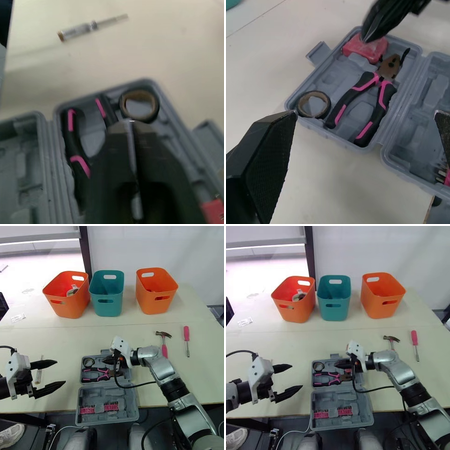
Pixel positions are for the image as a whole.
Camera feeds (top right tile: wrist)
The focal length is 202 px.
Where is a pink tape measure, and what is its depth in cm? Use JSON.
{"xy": [364, 49], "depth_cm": 30.6}
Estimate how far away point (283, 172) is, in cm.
8.1
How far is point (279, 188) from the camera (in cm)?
7.6
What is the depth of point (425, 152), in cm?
22.9
